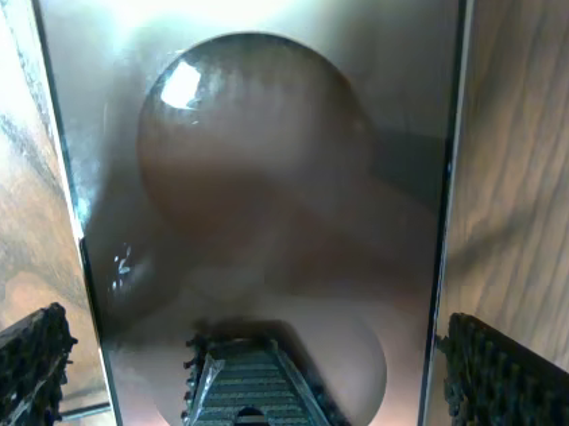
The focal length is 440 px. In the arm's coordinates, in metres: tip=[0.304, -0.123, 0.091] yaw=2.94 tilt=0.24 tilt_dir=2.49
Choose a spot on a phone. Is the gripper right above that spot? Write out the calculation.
Phone: pixel (251, 143)
Going straight down, the gripper lands at: (262, 338)
Gap right in the image ≈ 0.016 m, after correcting for the viewing angle (in raw pixels, the point is left of the landing spot)
Gap up in the image ≈ -0.004 m
Image right, in the arm's axes = (cos(yaw), sin(yaw)) = (cos(2.94), sin(2.94)) = (-0.980, 0.200)
Image up, in the arm's axes = (-sin(yaw), cos(yaw)) = (-0.200, -0.980)
Move = gap right · image right + gap up · image up = 0.016 · (-0.980, 0.200) + (-0.004) · (-0.200, -0.980) = (-0.015, 0.007) m
Target = tip + move = (0.304, -0.123) + (-0.015, 0.007) = (0.289, -0.116) m
Length of the move = √((-0.015)² + 0.007²) = 0.017 m
Lined up (within 0.02 m)? 0.017 < 0.02, so yes
